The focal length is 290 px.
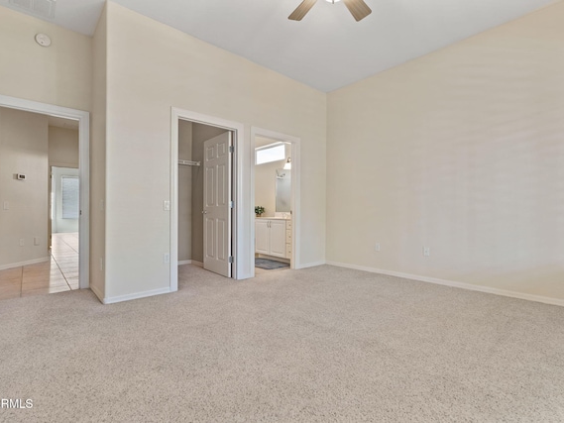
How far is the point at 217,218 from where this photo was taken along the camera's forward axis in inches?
171

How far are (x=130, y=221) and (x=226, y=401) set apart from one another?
2262 millimetres

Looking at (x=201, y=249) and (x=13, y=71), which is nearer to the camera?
(x=13, y=71)

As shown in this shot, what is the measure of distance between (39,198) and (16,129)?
1195 millimetres

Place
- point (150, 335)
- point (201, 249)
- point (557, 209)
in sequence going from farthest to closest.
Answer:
point (201, 249)
point (557, 209)
point (150, 335)

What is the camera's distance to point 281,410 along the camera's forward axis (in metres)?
1.36

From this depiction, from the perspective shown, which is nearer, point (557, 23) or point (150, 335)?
point (150, 335)

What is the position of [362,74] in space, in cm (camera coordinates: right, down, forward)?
(124, -211, 454)

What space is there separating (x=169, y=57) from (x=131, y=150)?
3.92 feet

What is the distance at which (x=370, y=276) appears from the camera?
13.8 ft

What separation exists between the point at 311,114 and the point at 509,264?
3.49m

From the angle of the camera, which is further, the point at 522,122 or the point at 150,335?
the point at 522,122

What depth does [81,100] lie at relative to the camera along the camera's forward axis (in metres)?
3.49

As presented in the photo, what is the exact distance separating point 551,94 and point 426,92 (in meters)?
1.30

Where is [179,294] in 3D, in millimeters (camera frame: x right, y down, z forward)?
(-1135, 926, 3240)

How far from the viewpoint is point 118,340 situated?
207cm

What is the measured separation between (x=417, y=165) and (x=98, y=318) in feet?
13.4

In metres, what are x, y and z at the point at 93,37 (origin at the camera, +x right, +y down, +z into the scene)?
(-2.25, -2.09, 3.48)

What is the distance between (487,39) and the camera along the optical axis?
11.4 feet

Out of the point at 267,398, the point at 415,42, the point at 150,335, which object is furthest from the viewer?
the point at 415,42

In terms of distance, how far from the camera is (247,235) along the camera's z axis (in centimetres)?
408

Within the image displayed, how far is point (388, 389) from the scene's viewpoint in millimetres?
1528

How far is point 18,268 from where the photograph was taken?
4.57m
